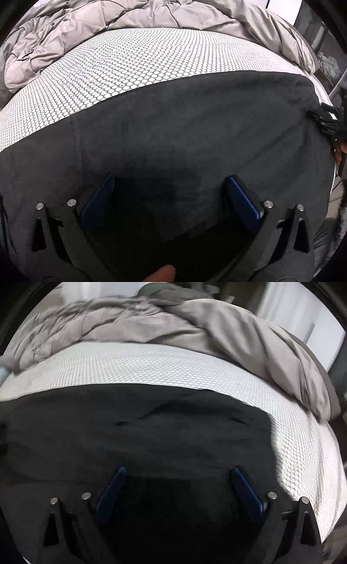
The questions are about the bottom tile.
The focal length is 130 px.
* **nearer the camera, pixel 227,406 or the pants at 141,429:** pants at 141,429
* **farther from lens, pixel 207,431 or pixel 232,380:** pixel 232,380
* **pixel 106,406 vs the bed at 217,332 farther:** bed at 217,332
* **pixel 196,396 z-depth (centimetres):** 17.7
